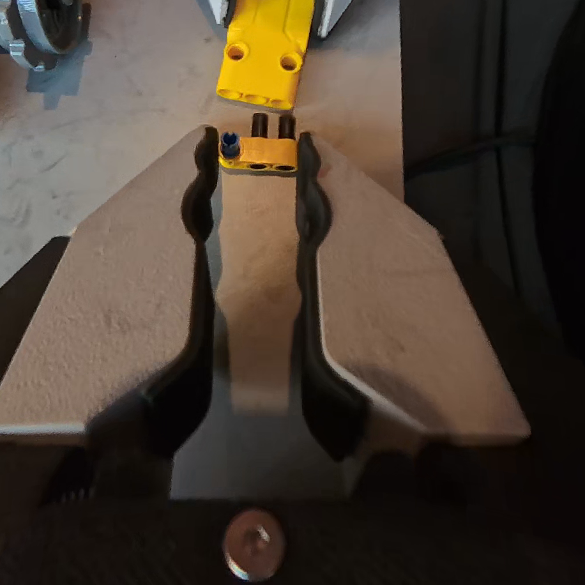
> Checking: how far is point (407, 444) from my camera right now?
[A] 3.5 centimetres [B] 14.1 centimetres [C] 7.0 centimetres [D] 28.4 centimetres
[C]
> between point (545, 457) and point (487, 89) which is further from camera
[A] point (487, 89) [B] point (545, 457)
[A]
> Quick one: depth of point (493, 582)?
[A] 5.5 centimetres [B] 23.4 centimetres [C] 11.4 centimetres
[A]
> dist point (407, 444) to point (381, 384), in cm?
0.8 centimetres
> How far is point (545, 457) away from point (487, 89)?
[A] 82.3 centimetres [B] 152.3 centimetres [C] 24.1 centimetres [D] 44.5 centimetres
[C]
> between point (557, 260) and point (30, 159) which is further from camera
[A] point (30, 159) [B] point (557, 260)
[B]
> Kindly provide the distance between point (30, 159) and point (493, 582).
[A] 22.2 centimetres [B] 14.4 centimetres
[B]
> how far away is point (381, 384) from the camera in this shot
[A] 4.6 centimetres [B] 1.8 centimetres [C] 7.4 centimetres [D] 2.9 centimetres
[C]
